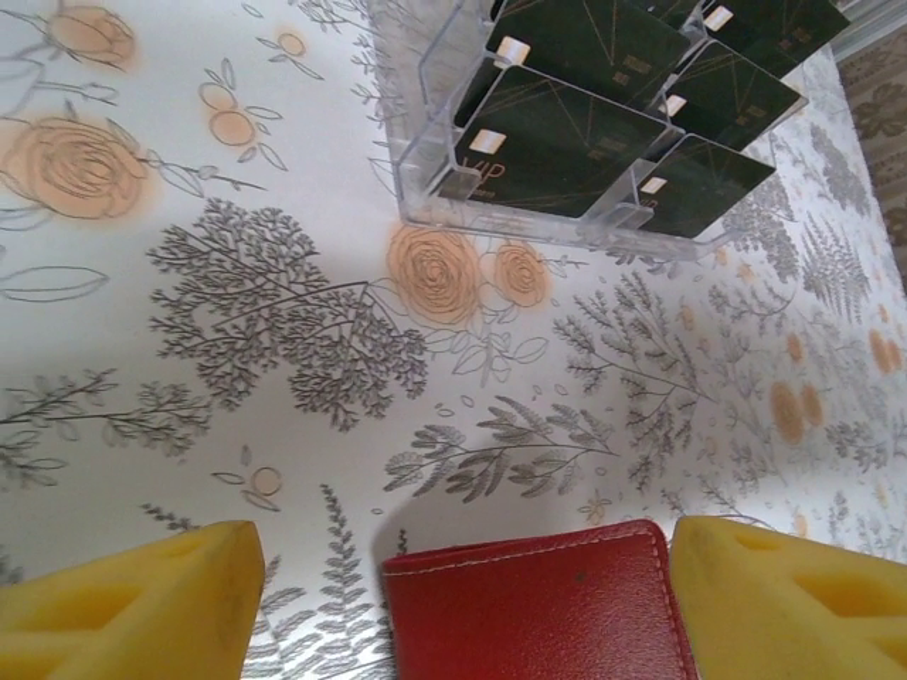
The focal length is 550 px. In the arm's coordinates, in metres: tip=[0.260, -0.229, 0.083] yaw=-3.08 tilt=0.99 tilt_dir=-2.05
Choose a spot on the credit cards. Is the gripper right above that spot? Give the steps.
Credit cards: at (560, 135)
Going straight down, the gripper lands at: (306, 542)
Offset right in the image: about 0.065 m
Offset up in the image: about 0.135 m
Image right, in the arm's axes = (cos(yaw), sin(yaw)) = (cos(-3.08), sin(-3.08)) = (-0.998, -0.062)
Image up, in the arm's axes = (-sin(yaw), cos(yaw)) = (0.062, -0.998)
Move = offset right * image right + offset up * image up = 0.065 * (-0.998, -0.062) + 0.135 * (0.062, -0.998) = (-0.056, -0.139) m
Goal = tip + move = (0.260, -0.229) + (-0.056, -0.139) = (0.204, -0.368) m
Distance to move = sqrt((-0.056)^2 + (-0.139)^2) = 0.150 m
Lined up (within 0.02 m)? 0.150 >= 0.02, so no
